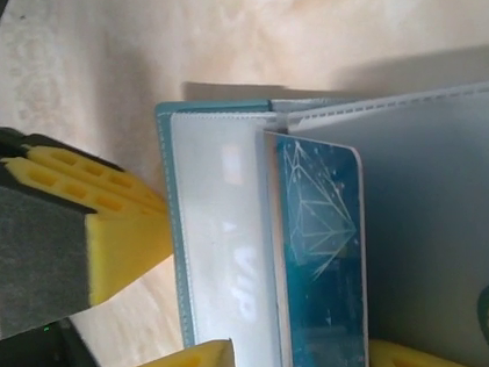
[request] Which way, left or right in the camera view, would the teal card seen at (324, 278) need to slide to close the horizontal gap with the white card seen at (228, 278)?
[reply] left
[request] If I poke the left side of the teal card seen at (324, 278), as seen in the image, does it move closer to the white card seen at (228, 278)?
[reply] no
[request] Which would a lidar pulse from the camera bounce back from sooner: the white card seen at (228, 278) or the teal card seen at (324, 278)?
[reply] the teal card
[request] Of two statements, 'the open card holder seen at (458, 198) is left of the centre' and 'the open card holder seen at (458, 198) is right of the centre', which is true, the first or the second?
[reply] the second
